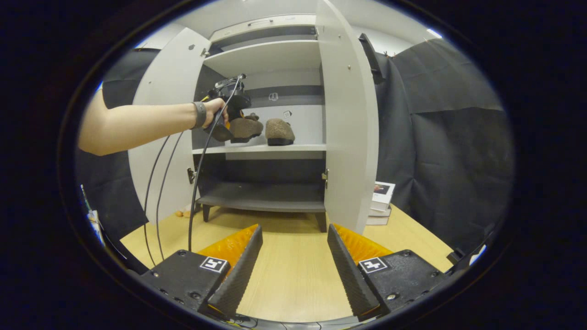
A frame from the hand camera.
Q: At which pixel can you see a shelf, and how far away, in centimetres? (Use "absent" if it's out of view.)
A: 275,148, 39.8 centimetres
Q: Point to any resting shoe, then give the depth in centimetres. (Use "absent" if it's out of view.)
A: 279,131, 37.6 centimetres
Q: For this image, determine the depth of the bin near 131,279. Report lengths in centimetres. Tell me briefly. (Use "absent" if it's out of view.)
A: absent
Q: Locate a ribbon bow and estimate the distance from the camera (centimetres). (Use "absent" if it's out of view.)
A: absent
